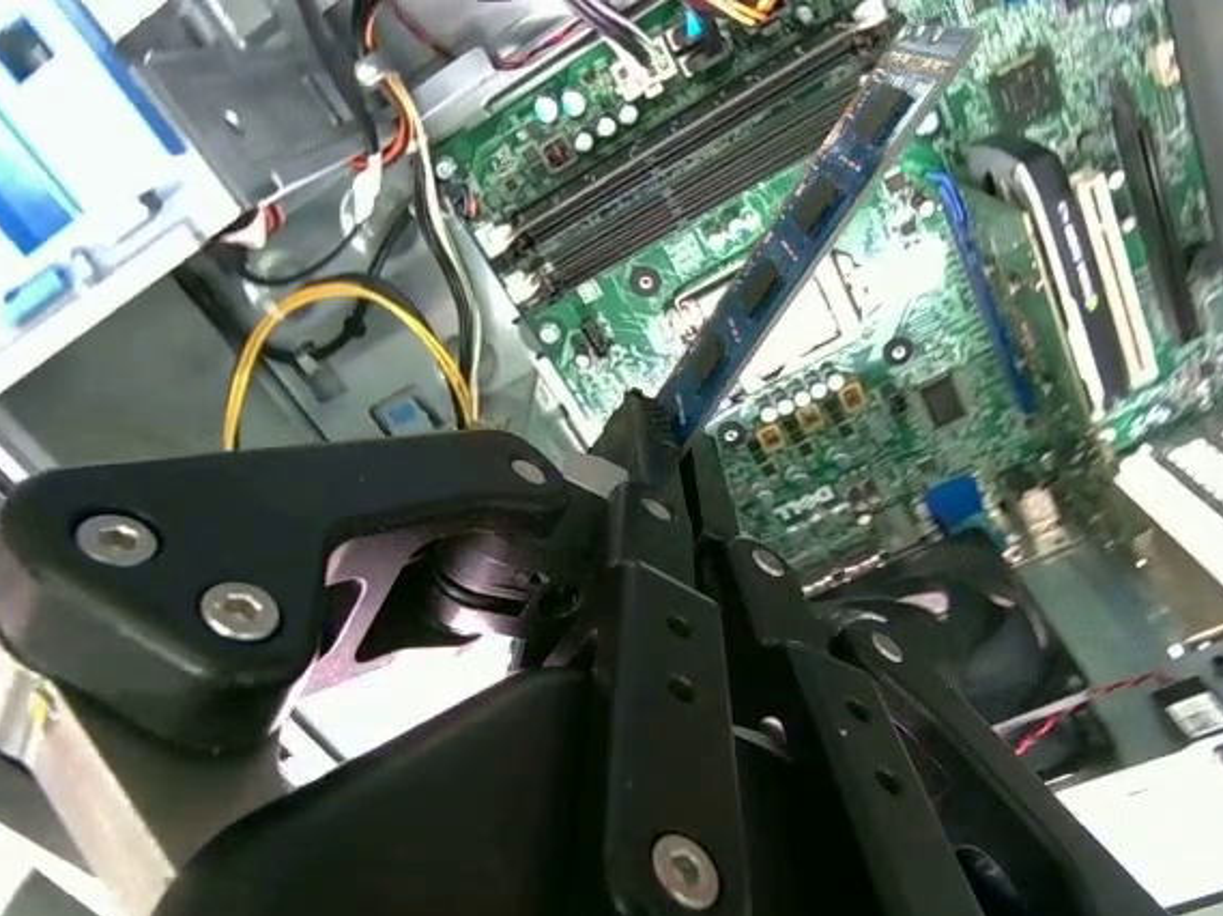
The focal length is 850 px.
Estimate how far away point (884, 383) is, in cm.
35.0
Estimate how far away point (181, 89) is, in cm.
17.8
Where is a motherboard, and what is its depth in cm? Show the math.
Position in the image: (1015, 312)
Opposite edges: (537, 346), (1207, 199)
Apparent size = sqrt((1207 - 537)^2 + (346 - 199)^2) = 686 px
Real size: about 25.6 cm
Distance = focal length * real size / apparent size = 850 * 25.6 / 686 = 31.7 cm
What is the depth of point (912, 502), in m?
0.376
